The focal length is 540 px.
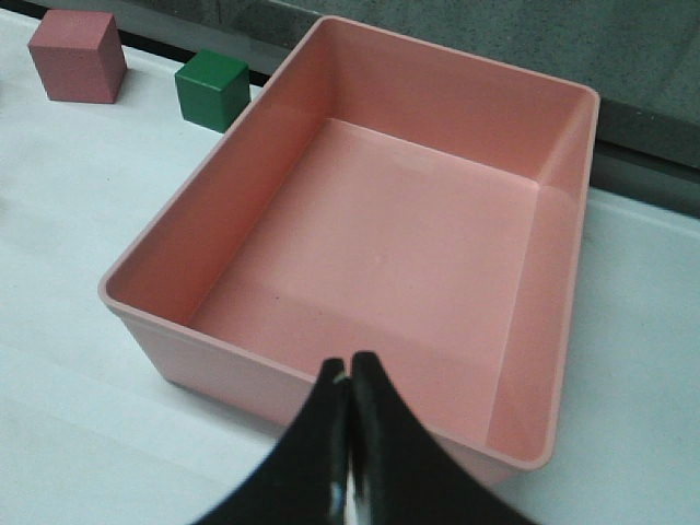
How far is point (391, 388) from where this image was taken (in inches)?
3.81

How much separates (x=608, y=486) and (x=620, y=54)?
0.347 m

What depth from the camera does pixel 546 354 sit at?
11.72 inches

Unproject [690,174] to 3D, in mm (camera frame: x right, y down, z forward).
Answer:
(302, -66, 476)

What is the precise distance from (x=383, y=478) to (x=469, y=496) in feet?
0.037

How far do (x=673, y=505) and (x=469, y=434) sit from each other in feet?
0.428

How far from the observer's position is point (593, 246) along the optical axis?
461 millimetres

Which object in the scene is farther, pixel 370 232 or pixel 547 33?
pixel 547 33

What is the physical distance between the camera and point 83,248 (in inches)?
16.18

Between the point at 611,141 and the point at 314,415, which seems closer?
the point at 314,415

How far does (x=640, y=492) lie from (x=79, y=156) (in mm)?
492

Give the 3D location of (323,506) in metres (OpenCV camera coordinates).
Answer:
(-0.003, 0.030, 0.064)

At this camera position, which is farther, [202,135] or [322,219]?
[202,135]

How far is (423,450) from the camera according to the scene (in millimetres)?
77

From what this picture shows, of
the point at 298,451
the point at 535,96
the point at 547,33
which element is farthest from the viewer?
the point at 547,33

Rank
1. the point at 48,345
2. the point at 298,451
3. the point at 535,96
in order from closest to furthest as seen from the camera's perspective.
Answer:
1. the point at 298,451
2. the point at 48,345
3. the point at 535,96

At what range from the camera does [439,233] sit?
450 mm

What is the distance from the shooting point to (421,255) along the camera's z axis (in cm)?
43.4

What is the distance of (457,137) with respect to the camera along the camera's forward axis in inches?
19.52

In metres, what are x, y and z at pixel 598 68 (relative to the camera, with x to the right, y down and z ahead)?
(0.215, -0.154, 0.462)

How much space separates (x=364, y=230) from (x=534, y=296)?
0.144 m

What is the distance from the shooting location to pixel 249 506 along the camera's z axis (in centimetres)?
6.4

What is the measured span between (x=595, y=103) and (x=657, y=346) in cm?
19.0
